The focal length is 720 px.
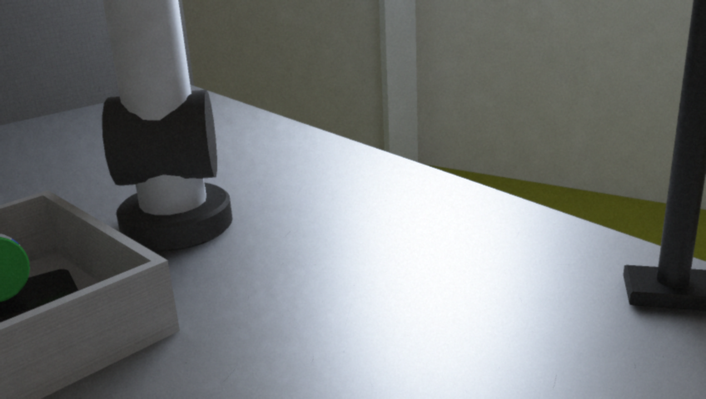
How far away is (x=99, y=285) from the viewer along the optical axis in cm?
61.3

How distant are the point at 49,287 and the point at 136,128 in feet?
0.628

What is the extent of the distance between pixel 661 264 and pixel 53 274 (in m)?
0.616

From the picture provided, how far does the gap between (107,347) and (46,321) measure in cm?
6.5

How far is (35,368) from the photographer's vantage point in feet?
1.921

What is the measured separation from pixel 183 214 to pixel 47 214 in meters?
0.151

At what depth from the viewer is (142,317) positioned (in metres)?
0.646

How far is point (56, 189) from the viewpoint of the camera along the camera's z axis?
1.030m

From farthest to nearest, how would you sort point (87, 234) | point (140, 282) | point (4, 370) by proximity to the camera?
point (87, 234)
point (140, 282)
point (4, 370)

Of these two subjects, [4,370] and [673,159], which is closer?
[4,370]

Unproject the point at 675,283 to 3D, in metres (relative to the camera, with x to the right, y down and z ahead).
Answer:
(0.301, 0.079, 0.673)

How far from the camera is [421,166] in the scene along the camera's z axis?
1.040 meters

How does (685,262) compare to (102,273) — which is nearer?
(685,262)

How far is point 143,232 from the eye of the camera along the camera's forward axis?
32.40 inches

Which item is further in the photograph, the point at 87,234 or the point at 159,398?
the point at 87,234

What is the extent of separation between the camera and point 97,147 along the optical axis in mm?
1198

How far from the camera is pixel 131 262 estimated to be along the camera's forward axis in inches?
26.91

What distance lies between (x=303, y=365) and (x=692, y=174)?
0.376 meters

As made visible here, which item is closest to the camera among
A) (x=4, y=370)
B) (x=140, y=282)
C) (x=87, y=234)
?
(x=4, y=370)

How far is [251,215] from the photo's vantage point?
2.994 ft

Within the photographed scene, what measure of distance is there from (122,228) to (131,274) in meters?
0.231

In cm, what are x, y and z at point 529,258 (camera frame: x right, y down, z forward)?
(18.9, 6.3, 77.3)

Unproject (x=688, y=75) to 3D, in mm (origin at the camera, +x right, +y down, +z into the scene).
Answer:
(280, -104, 604)
